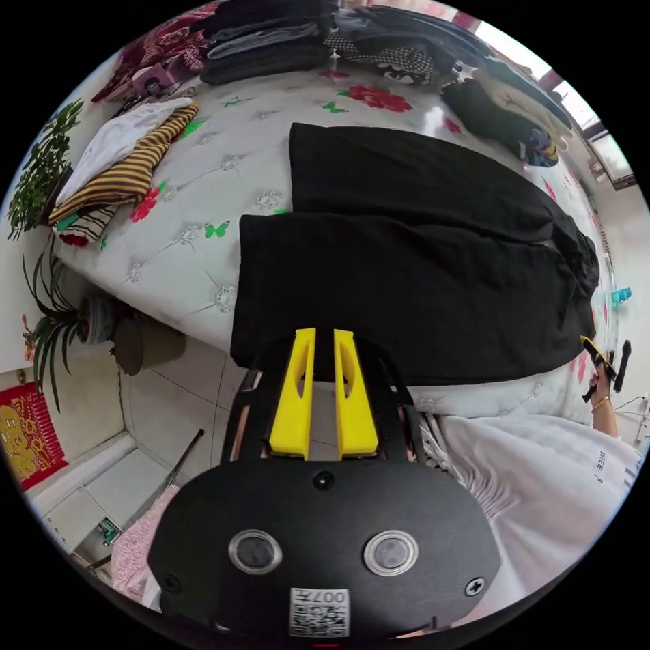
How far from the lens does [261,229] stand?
20.5 cm

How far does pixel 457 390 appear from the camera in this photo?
8.89 inches

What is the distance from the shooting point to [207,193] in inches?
8.59

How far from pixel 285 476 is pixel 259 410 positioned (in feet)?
0.103

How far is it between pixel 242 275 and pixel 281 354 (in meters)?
0.148

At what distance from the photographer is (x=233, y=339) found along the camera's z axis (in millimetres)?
209

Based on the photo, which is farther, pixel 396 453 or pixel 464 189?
pixel 464 189

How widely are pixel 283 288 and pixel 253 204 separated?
131mm

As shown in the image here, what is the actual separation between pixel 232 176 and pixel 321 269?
0.210 meters

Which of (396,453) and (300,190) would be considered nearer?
(396,453)

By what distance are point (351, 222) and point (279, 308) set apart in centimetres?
13.7

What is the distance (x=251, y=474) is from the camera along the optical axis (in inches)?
1.76

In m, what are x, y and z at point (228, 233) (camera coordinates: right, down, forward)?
(-0.126, -0.121, 0.218)

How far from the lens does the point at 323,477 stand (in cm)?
4.8

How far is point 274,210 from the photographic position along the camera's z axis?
0.221 metres

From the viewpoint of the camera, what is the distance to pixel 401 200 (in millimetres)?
221

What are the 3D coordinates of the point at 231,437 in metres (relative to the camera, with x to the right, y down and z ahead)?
(-0.036, 0.042, 0.060)

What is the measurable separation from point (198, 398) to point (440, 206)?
137.6cm

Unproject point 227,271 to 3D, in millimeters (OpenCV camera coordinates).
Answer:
(-120, -67, 215)

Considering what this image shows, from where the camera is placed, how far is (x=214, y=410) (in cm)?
100.2

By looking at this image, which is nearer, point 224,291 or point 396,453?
point 396,453
